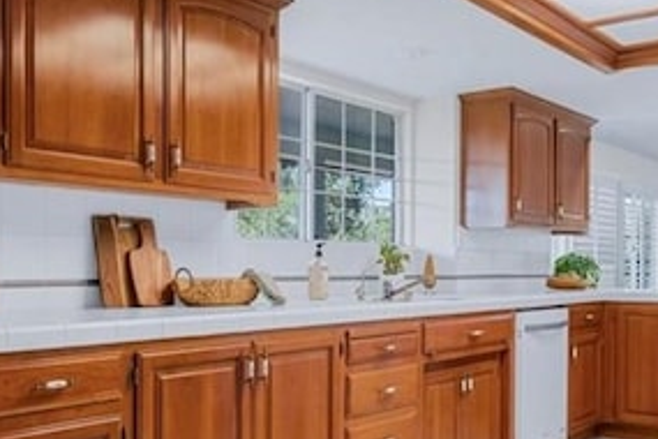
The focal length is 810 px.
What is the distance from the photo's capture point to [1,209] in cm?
260

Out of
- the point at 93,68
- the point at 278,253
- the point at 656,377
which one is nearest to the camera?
the point at 93,68

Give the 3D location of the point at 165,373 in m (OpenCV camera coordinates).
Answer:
(-0.45, 0.43, 2.23)

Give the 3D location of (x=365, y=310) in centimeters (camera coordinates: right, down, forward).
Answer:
(14, 34, 296)

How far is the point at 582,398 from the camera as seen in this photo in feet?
15.2

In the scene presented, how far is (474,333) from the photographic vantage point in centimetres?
363

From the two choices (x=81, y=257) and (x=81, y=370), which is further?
(x=81, y=257)

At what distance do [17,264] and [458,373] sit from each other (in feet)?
6.24

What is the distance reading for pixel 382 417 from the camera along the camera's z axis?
3.04 metres

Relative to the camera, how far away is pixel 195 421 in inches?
91.0

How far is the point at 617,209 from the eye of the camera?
7.20 meters

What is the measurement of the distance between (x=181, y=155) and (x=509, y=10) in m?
1.47

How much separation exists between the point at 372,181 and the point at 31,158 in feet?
8.08

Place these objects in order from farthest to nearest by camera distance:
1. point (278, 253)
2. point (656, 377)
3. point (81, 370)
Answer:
point (656, 377) → point (278, 253) → point (81, 370)

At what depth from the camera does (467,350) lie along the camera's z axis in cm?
360

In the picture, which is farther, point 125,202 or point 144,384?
point 125,202

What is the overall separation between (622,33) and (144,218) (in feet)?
7.89

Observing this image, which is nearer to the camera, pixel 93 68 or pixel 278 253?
pixel 93 68

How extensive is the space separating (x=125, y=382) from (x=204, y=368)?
28cm

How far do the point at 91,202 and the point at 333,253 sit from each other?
4.84 ft

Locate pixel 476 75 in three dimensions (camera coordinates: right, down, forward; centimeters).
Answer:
(78, -75, 434)

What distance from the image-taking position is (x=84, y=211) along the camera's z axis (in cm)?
283

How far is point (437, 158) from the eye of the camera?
4.82 meters
